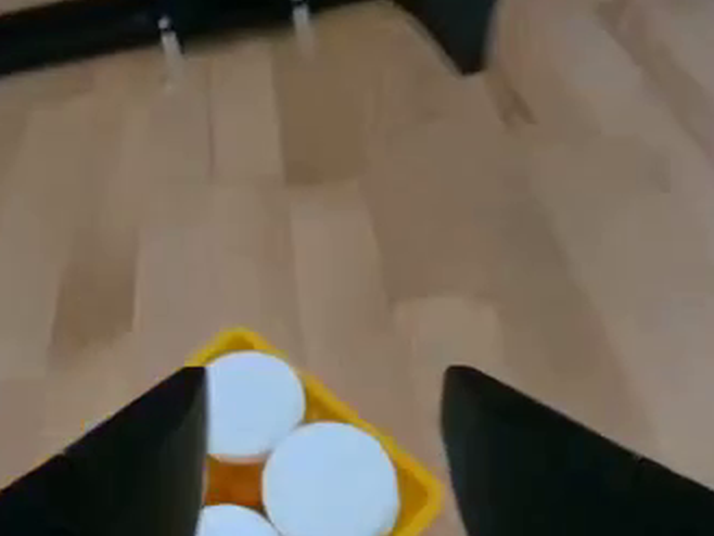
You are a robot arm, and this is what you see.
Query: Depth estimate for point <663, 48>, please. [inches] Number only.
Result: 18.9
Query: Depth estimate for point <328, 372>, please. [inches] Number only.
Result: 13.3
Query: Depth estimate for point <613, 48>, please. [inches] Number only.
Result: 19.2
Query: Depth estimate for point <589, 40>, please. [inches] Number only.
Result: 19.6
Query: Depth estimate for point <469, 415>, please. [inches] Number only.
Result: 4.0
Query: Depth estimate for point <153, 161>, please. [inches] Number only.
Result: 18.0
